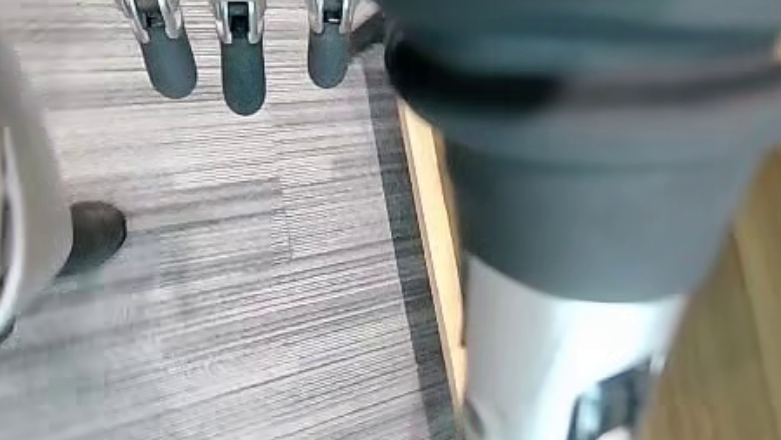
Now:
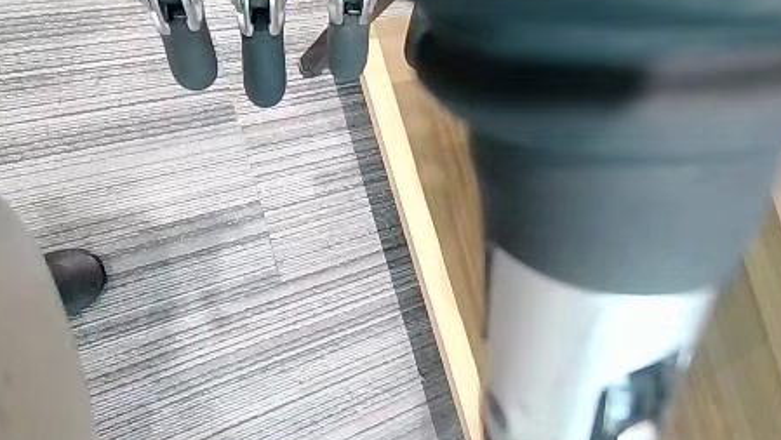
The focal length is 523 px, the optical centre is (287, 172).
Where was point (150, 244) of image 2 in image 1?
[173, 206]
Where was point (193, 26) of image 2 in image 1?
moved
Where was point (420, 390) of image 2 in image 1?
[415, 377]
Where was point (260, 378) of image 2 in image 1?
[262, 348]
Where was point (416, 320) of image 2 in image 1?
[418, 310]
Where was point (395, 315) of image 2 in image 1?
[398, 303]
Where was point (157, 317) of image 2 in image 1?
[171, 277]
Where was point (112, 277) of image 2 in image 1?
[132, 233]
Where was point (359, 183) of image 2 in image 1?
[376, 172]
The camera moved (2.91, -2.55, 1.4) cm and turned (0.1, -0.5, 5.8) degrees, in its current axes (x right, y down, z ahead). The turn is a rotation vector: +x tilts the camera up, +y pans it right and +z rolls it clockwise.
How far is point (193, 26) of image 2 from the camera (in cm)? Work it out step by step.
Same point in image 1: it moved, so can't triangulate
Estimated depth ~ 13.6 cm
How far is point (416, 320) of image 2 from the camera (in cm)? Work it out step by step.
Same point in image 1: (418, 310)
Lens distortion: small
Corrected for the turn = (418, 310) rotated by (-0.1, 0.5, -5.8) degrees = (436, 297)
Disparity in y = 297 - 320 = -23 px
Pixels from centre = 297 - 172 = 125 px
Depth = (focal length * move down - pixels from centre * move ahead) / disparity = (523 * (-2.55) - 125 * 1.4) / (-23) = (-1333.65 - 175) / (-23) = -1508.65 / (-23) = 65.6 cm
